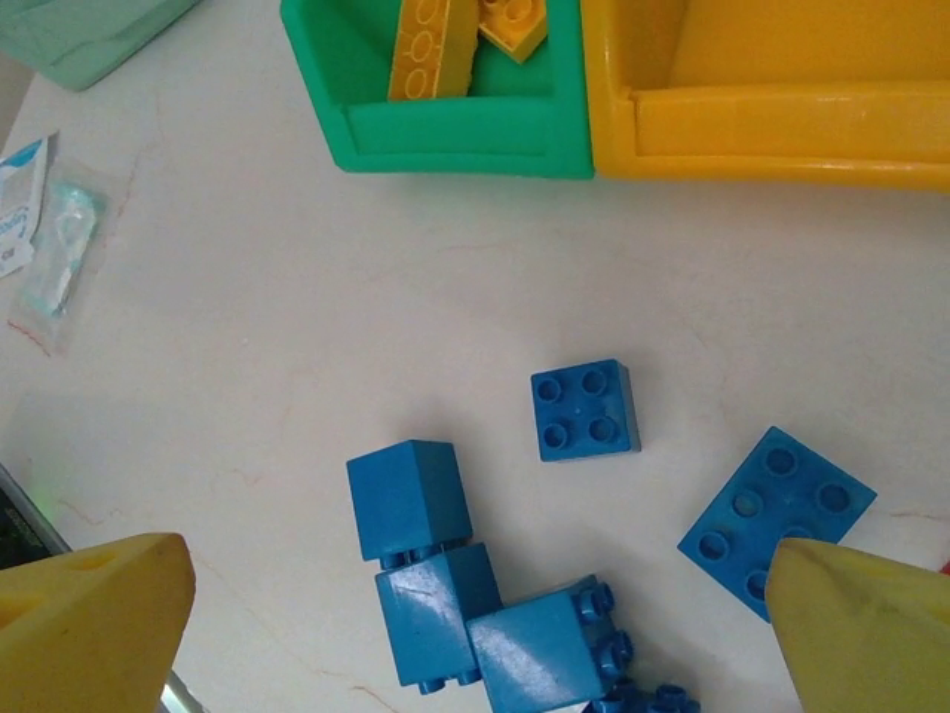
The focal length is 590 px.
**If the small blue brick at pixel (434, 594) and the square blue lego at pixel (787, 490) traded places in a tray, with the small blue brick at pixel (434, 594) moving to where the square blue lego at pixel (787, 490) is, which way in the image would the small blue brick at pixel (434, 594) move, left or right?
A) right
B) left**
A

**Cutting the photo along a vertical line between the square blue lego at pixel (787, 490) and the small blue brick at pixel (434, 594), which half, left or right, would the square blue lego at pixel (787, 490) end up in?
A) left
B) right**
B

**Between saying the orange bin at pixel (790, 89) is on the photo's right and saying it is on the photo's left, which is the mistake, the second or the first?
A) the second
B) the first**
A

